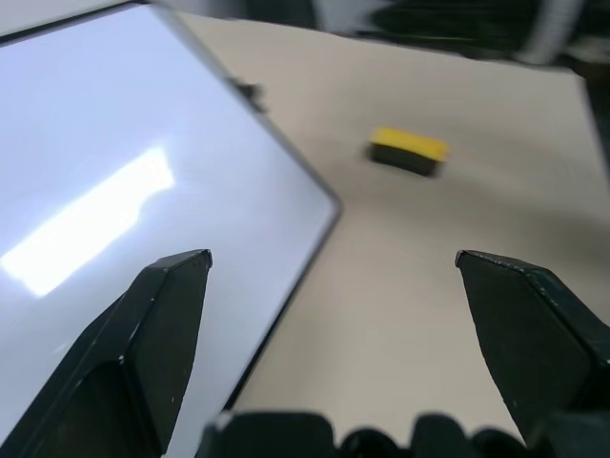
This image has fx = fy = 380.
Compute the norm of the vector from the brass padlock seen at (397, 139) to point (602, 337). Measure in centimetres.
I can't spot any brass padlock.

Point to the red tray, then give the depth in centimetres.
I can't find the red tray in this picture.

Tell me: point (261, 125) or point (184, 356), which is nearer the camera?
point (184, 356)

Find the distance between the eraser and the camera. Measure in centimetres.
34.7cm

